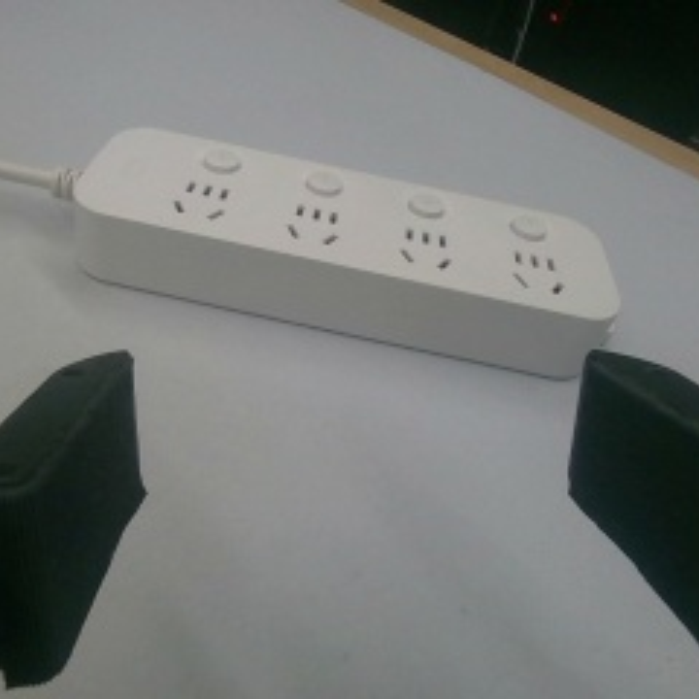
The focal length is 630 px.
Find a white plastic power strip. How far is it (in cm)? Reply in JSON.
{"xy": [222, 225], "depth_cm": 21.8}
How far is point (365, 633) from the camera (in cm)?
15.8
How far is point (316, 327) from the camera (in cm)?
23.4
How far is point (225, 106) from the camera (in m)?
0.35
